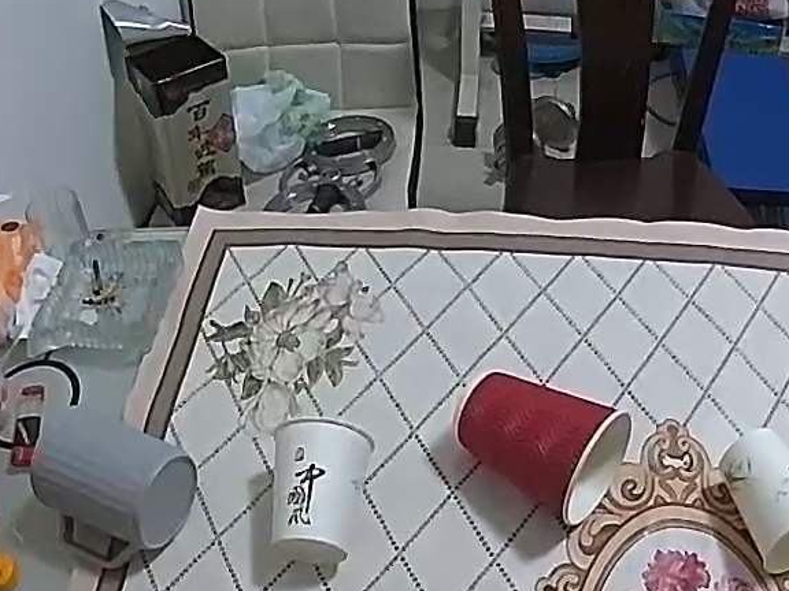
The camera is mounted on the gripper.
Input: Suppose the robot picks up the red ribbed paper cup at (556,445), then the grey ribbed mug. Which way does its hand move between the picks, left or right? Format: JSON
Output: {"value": "left"}
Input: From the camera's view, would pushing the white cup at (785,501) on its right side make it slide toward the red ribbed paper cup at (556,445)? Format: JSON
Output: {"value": "yes"}
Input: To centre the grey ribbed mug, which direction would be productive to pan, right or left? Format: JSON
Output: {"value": "left"}
